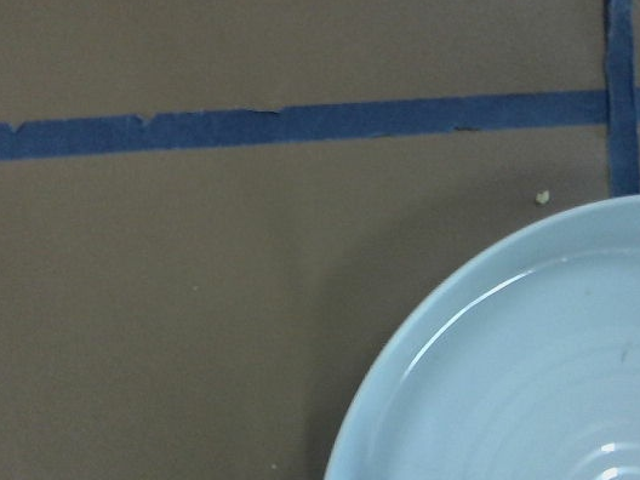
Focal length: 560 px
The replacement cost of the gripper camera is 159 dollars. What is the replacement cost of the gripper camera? The replacement cost is 159 dollars.
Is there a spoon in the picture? No, there is no spoon in view.
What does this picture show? A pale blue round dish, partly in view, sits on a brown surface marked with strips of dark blue tape.
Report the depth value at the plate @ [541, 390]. 153 millimetres
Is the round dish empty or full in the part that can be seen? The visible part of the dish is empty.
